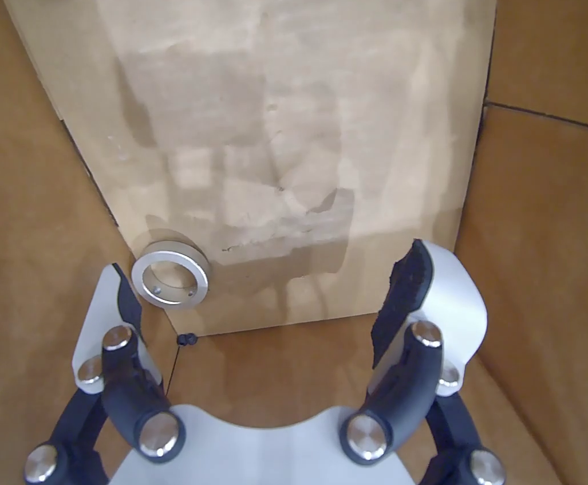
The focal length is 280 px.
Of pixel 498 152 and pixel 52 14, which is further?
pixel 498 152

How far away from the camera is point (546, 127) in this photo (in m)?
0.107

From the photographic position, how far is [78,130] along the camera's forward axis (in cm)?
12.8

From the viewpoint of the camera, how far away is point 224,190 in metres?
0.152

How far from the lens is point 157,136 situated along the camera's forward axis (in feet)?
0.437

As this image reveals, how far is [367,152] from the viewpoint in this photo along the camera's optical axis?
0.147 m

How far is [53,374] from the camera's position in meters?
0.100

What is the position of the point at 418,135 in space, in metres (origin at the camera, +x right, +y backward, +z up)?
(0.064, -0.145, 0.056)

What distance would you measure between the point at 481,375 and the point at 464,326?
0.401ft

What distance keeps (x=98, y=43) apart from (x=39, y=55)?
3.0 centimetres

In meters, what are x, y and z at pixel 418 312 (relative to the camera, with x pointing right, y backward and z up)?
(0.036, -0.082, -0.021)

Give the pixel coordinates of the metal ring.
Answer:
(170, 282)

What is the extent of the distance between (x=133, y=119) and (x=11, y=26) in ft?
0.204

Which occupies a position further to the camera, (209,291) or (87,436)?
(209,291)

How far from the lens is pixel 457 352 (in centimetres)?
7.7

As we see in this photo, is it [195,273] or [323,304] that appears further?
[323,304]

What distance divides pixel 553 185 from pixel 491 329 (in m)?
0.093

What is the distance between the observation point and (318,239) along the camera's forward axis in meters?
0.175
